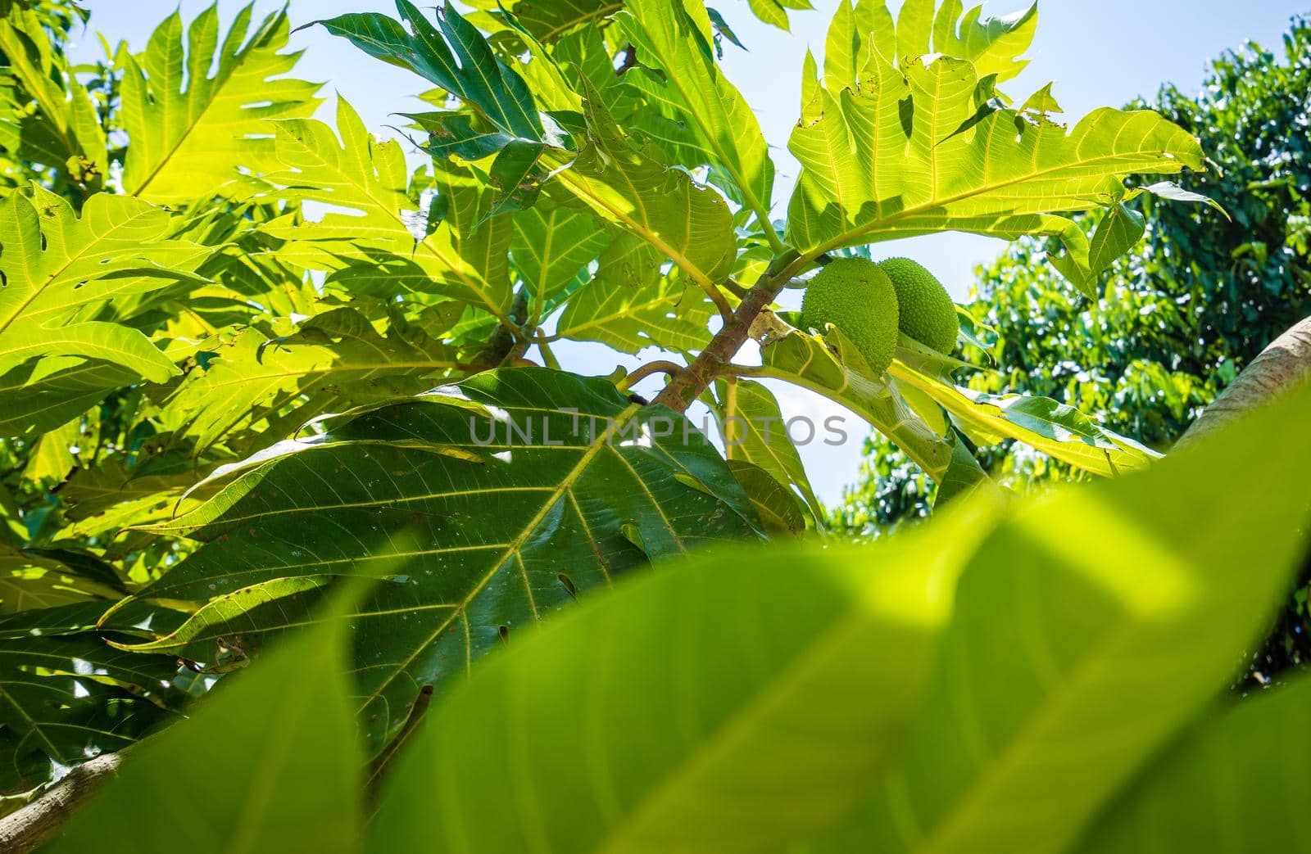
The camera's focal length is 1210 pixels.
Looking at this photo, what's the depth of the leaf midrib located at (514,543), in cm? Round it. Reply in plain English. The leaf midrib located at (514,543) lies at roughly 135 cm from the camera.
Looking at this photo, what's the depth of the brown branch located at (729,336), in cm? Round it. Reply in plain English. The brown branch located at (729,336) lies at roughly 163 cm from the camera.
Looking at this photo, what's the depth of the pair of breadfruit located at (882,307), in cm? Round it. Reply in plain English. The pair of breadfruit located at (882,307) lies at roughly 158 cm from the camera.
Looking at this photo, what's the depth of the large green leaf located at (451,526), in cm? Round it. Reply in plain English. The large green leaf located at (451,526) lies at roughly 134 cm from the camera.
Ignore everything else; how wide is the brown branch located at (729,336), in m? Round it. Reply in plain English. Side to side, the width of the brown branch located at (729,336) is about 0.04 m.
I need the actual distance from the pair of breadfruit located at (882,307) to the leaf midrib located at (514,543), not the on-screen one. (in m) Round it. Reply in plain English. Measured in 3D, the distance from the pair of breadfruit located at (882,307) to the leaf midrib located at (514,543) is 0.58 m.
